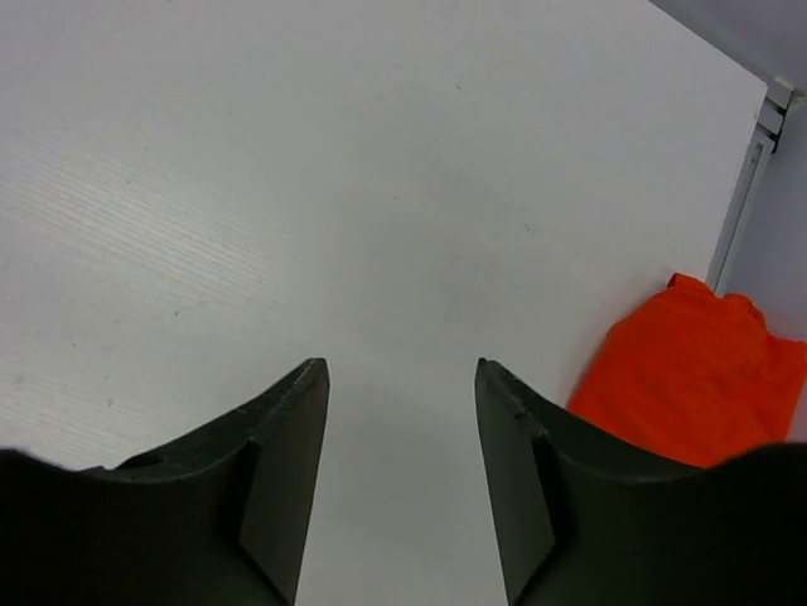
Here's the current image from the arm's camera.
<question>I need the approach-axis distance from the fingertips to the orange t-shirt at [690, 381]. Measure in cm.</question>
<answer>12</answer>
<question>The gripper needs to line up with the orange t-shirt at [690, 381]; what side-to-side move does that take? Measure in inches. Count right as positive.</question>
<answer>+9</answer>
